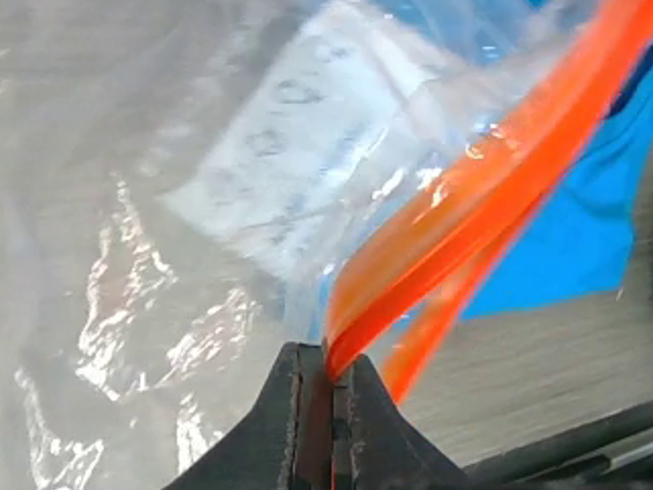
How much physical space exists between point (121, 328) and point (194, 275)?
36 millimetres

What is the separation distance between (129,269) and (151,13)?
9.6cm

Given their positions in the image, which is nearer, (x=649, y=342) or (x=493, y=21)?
(x=493, y=21)

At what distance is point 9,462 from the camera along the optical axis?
0.308 meters

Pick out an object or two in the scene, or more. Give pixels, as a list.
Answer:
- zipper strip (477, 188)

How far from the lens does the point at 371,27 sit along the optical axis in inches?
12.67

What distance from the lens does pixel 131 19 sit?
0.283 m

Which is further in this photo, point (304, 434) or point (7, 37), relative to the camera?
point (7, 37)

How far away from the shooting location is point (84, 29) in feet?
0.903

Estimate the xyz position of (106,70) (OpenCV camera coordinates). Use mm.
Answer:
(-77, -62, 284)

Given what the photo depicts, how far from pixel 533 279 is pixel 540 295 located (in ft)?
0.054

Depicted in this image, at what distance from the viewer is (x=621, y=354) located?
0.543m

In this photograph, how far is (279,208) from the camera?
334mm

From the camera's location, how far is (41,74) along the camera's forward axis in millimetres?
272

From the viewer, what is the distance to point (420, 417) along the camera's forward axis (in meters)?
0.441

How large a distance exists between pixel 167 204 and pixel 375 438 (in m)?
0.229

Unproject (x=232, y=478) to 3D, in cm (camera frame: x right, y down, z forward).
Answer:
(-1.0, 2.5, 8.5)
